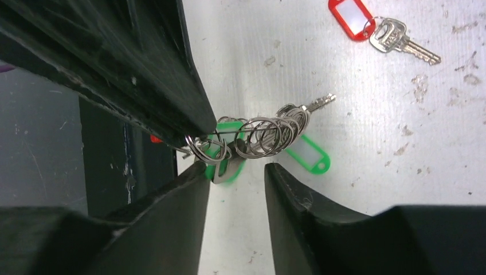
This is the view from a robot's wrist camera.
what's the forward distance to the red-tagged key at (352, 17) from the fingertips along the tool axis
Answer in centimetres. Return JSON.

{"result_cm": 12}

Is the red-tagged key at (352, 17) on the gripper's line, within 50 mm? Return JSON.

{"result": false}

